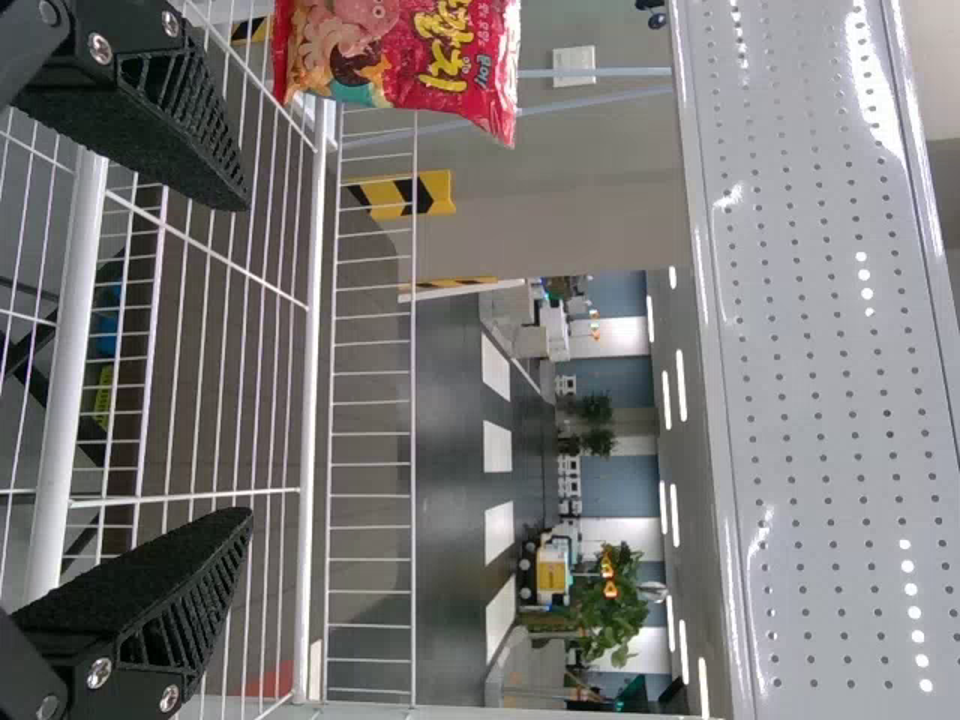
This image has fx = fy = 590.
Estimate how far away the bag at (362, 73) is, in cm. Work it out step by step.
Physical size: about 22.2 cm
Edge pixels: (273, 73), (518, 73)
Size in pixels = 518 - 273 = 245 px
Depth = focal length * physical size / size in pixels = 590 * 22.2 / 245 = 53.5 cm
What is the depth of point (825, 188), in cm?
49.0
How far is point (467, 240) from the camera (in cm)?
190.8
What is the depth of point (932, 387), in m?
0.449
